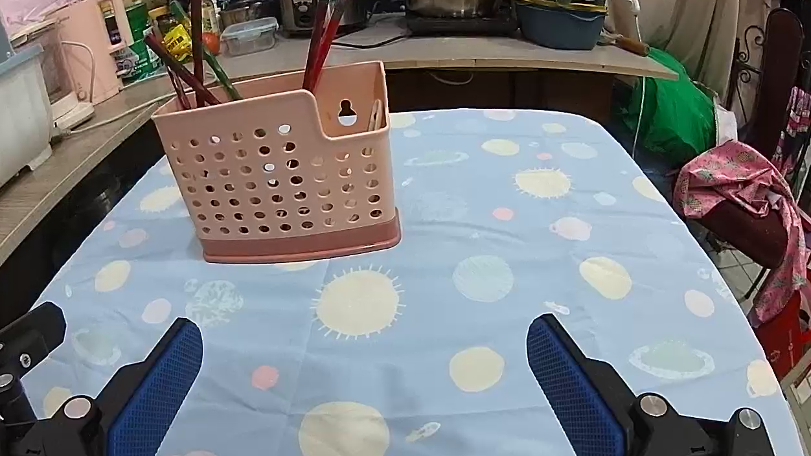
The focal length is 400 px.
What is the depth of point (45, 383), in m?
0.237
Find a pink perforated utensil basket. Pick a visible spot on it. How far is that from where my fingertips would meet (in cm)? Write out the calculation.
Where the fingertips would meet: pixel (368, 320), depth ≈ 12.9 cm
Pink perforated utensil basket: pixel (281, 174), depth ≈ 30.0 cm
Ahead = object depth - fingertip depth = 30.0 - 12.9 = 17.1 cm
Right of the fingertips ≈ -6.4 cm
Down from the fingertips ≈ -6.4 cm
Distance = √(ahead² + right² + down²) = √(17.1² + (-6.4)² + (-6.4)²) = 19.3 cm
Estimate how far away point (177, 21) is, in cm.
100.6
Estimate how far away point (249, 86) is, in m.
0.322
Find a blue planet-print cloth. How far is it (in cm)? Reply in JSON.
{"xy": [367, 449], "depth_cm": 20.0}
